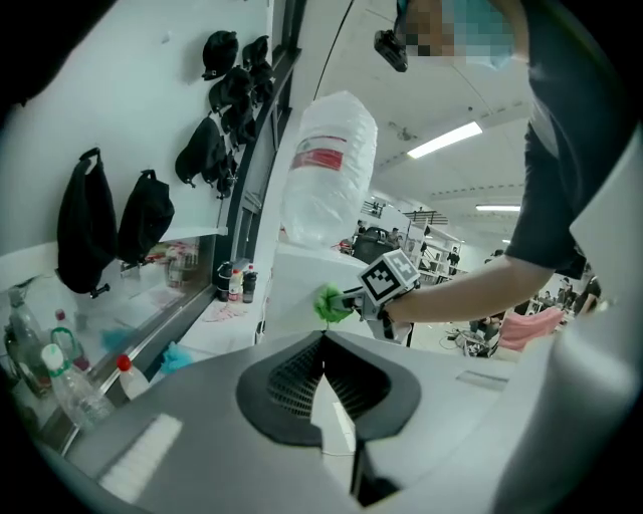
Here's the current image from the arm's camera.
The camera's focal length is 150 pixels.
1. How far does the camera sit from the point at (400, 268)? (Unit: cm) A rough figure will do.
23
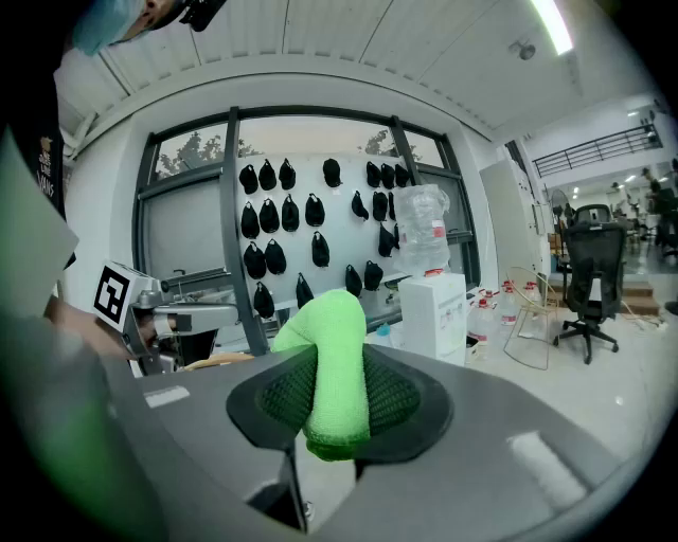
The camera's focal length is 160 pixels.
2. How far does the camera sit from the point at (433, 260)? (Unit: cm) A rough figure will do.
80
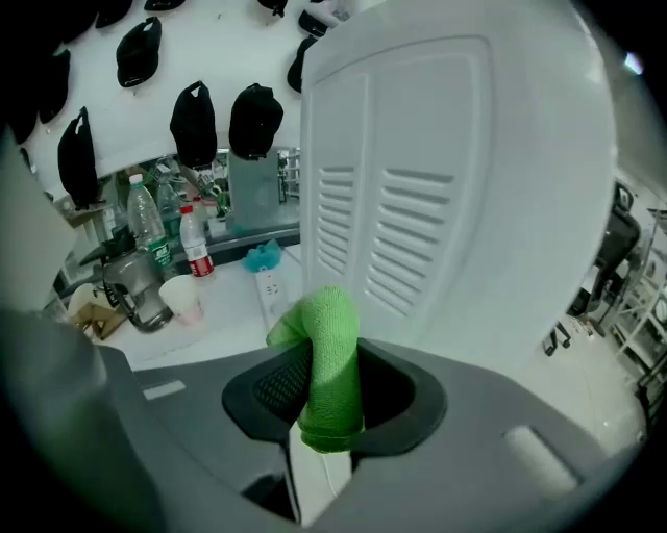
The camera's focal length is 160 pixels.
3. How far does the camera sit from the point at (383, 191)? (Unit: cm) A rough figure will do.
11
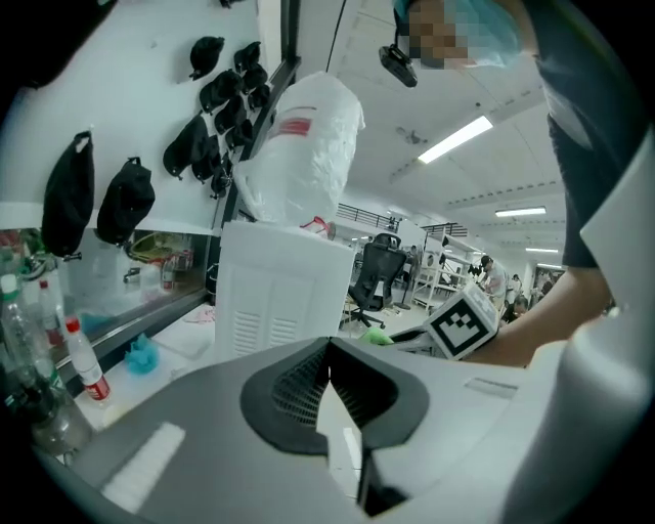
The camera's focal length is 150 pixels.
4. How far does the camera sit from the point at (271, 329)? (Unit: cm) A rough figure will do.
30
